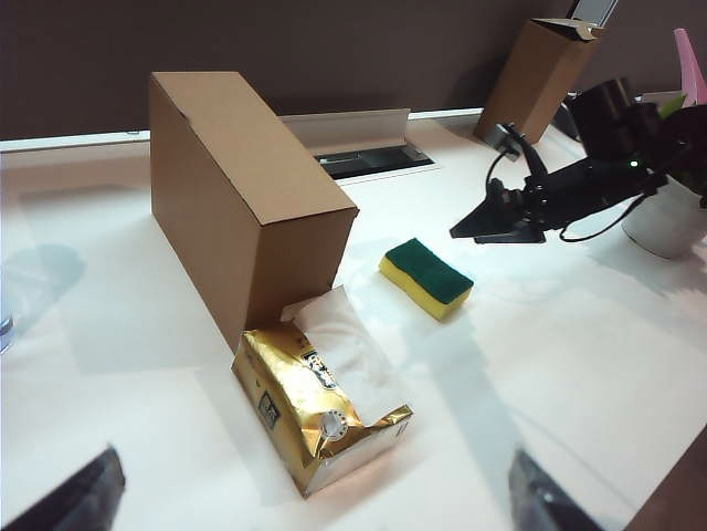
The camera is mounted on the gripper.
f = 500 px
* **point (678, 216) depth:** 83 cm
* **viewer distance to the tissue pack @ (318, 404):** 40 cm
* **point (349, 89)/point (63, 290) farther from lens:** Point (349, 89)
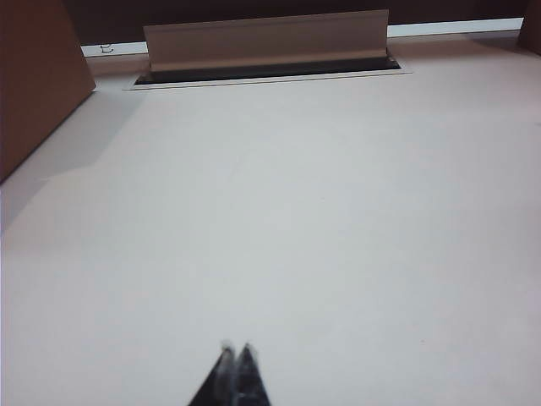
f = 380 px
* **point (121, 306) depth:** 25 cm
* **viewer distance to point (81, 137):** 43 cm
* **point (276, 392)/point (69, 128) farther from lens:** Point (69, 128)
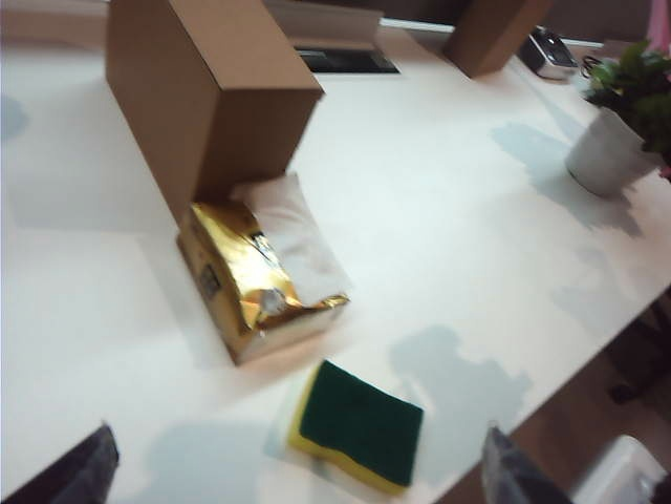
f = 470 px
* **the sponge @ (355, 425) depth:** 38 cm
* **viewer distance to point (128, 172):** 47 cm
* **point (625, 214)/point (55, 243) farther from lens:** Point (625, 214)
